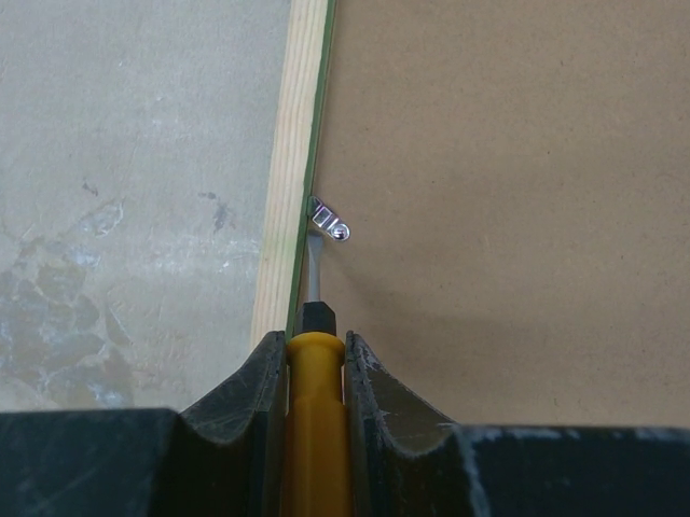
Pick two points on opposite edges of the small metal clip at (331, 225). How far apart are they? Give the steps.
True size ≈ 2.1 cm
Opposite edges: (309, 203), (345, 239)
Apparent size = √((345 − 309)² + (239 − 203)²) = 51 px
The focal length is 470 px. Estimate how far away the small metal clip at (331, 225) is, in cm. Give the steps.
Depth = focal length × true size / apparent size = 470 × 2.1 / 51 = 19.4 cm
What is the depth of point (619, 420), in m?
0.167
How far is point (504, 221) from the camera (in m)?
0.176
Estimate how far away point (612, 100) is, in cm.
16.6
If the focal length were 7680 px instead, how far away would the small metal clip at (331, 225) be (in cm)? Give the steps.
Depth = focal length × true size / apparent size = 7680 × 2.1 / 51 = 316.2 cm
